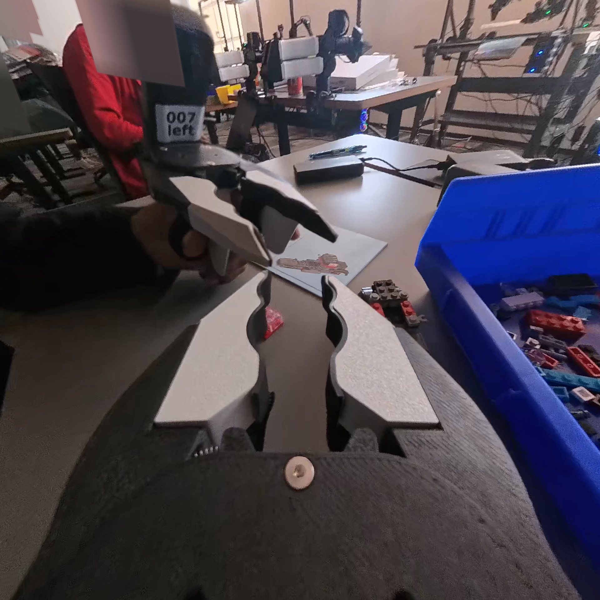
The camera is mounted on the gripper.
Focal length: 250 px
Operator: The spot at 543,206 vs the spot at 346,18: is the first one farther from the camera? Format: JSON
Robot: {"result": false}
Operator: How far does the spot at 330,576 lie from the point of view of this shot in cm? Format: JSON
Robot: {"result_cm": 3.9}
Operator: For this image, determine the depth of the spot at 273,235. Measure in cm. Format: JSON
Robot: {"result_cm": 22.7}
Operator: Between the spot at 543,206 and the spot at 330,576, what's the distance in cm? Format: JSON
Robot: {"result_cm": 27.9}
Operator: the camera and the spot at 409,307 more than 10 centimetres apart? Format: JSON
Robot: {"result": true}
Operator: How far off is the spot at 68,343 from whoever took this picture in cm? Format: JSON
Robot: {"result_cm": 24.4}
